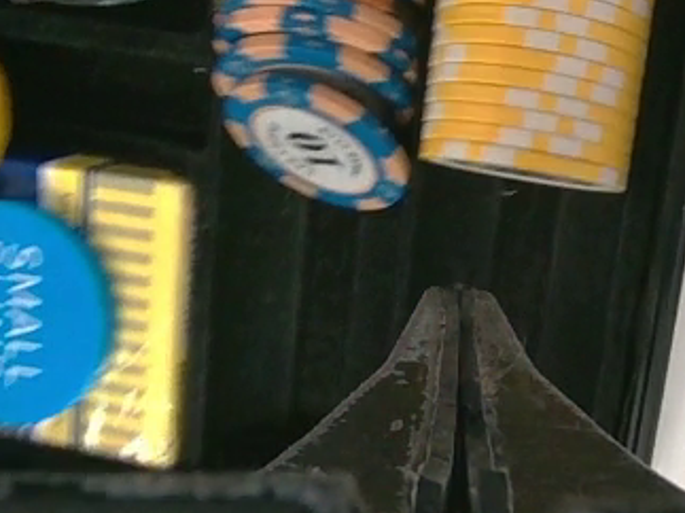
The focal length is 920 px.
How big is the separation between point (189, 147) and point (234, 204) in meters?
0.015

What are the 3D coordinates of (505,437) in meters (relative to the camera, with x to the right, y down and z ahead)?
(0.015, 0.017, 0.085)

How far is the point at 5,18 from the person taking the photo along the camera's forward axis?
0.707 feet

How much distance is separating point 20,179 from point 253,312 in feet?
0.191

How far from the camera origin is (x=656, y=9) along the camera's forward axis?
0.157m

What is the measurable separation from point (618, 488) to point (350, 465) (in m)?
0.023

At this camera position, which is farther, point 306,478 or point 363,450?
point 363,450

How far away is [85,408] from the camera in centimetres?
21.7

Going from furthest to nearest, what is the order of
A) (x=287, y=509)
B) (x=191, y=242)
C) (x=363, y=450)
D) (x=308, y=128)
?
(x=191, y=242), (x=308, y=128), (x=363, y=450), (x=287, y=509)

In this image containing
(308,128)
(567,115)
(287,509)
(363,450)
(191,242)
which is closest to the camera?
(287,509)

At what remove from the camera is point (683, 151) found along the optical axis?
0.155 meters

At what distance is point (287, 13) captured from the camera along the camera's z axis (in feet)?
0.541

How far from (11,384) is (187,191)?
0.195ft

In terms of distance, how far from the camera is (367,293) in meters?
0.208

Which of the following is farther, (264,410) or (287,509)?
(264,410)

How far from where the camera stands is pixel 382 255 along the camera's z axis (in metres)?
0.204

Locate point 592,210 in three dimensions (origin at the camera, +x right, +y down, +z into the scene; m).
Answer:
(0.051, -0.009, 0.180)

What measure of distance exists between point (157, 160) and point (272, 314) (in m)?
0.043

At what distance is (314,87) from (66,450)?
0.108m

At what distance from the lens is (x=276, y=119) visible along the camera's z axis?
184mm

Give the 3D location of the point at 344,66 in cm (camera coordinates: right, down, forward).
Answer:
(0.1, -3.5, 16.9)

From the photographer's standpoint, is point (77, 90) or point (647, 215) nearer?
point (647, 215)

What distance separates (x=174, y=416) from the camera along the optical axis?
0.701 feet
